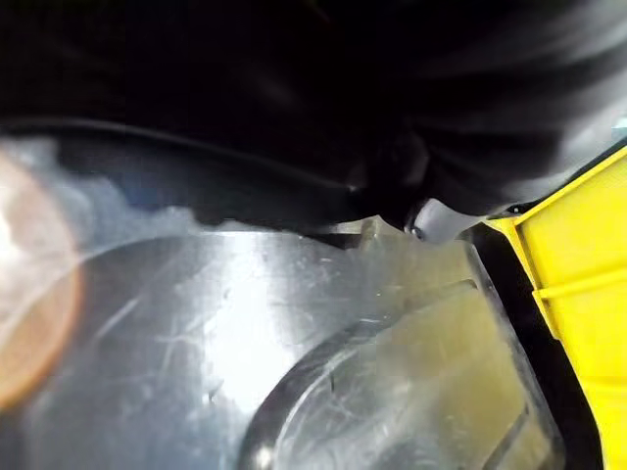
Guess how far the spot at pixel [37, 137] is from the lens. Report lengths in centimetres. The camera is 6 cm from the spot at pixel [37, 137].
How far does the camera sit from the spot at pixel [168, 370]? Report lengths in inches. Roughly 3 in.
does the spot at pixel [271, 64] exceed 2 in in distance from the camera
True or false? True
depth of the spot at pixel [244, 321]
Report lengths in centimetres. About 8 cm.
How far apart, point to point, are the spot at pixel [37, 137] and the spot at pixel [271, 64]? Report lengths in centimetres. Looks like 6 cm.
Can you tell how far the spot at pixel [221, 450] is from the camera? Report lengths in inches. Its depth is about 3 in.
